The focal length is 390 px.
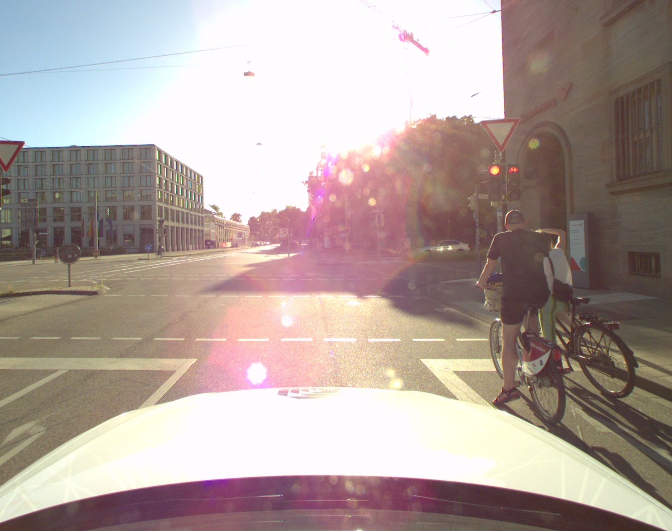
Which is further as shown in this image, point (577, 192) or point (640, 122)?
point (577, 192)

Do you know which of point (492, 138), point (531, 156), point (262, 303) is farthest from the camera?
point (531, 156)

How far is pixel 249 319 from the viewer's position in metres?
7.87

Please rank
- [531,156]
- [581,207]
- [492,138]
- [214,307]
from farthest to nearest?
[531,156] → [581,207] → [214,307] → [492,138]

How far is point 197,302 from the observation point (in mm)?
9886

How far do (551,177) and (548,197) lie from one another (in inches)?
29.3

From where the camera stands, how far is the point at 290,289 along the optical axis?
12.9 m

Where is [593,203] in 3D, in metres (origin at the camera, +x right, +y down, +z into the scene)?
(6.63, -1.62, 10.62)

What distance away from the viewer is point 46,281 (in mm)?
16469

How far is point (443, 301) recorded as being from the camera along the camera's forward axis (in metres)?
10.5

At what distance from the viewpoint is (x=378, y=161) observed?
4392cm

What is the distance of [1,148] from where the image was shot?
832 centimetres

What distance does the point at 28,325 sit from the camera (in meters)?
7.02

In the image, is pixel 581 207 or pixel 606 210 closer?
pixel 606 210

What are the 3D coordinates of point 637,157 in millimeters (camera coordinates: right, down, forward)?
(6745, -2439, 9260)

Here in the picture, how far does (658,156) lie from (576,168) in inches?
102

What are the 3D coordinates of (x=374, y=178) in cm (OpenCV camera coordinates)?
(431, -1028, 4621)

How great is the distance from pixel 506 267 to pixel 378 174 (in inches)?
1842

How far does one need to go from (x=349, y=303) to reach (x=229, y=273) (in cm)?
1057

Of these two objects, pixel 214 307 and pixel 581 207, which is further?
pixel 581 207

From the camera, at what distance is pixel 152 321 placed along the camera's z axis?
7.50 m

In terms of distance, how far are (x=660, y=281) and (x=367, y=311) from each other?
6.16 meters

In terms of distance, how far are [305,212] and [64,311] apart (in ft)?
233
